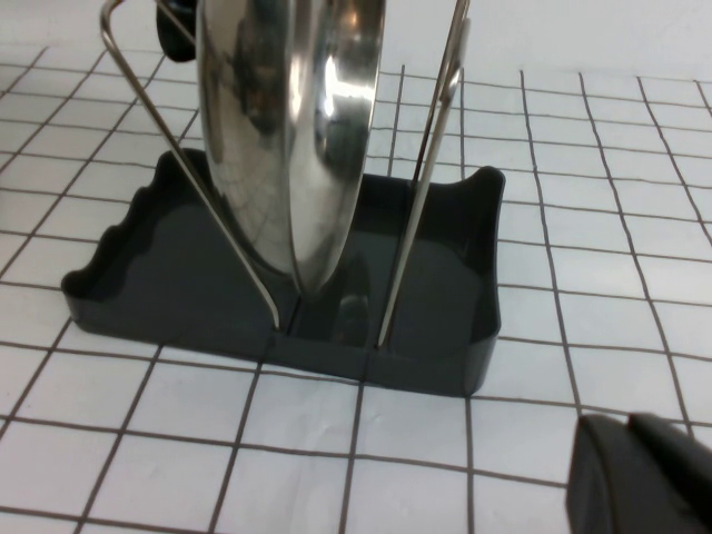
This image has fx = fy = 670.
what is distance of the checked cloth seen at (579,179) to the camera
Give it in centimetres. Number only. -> 47.6
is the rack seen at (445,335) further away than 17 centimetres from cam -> Yes
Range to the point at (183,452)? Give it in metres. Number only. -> 0.297
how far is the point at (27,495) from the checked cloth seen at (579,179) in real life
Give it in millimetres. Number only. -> 390
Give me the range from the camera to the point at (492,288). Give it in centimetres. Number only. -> 36.2
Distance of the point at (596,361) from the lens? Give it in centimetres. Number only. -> 35.4
